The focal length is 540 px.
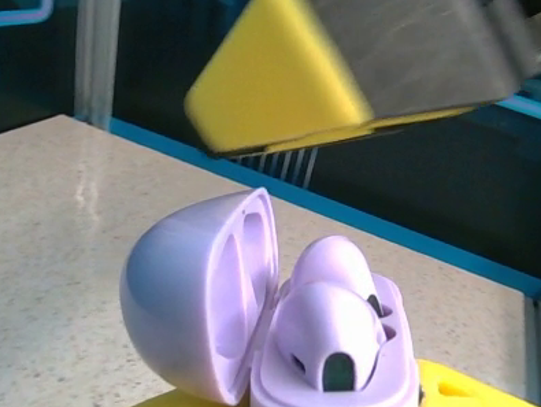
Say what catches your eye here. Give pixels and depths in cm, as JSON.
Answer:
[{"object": "lid", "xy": [192, 295], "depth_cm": 6.1}]

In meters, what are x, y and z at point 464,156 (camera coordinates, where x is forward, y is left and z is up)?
(0.679, -0.256, 0.061)

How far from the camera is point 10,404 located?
1.279 ft

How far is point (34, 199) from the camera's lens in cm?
61.9

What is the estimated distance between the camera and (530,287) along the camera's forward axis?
26.90 inches

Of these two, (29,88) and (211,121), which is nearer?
(211,121)

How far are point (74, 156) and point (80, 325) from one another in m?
0.319

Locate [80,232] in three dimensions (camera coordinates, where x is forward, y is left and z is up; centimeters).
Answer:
(58.4, 19.8, -3.0)

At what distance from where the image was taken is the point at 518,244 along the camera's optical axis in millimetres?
690

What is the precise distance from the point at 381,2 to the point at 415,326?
488 millimetres

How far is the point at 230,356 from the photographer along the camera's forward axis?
0.065 m

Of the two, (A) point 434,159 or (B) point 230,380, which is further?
(A) point 434,159

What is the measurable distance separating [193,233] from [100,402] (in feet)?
1.247

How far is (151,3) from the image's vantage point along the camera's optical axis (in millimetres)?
781

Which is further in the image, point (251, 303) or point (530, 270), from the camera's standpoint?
point (530, 270)

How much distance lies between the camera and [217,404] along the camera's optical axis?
7.2cm

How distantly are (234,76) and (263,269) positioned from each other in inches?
1.89

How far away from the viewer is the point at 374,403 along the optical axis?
5.6 centimetres
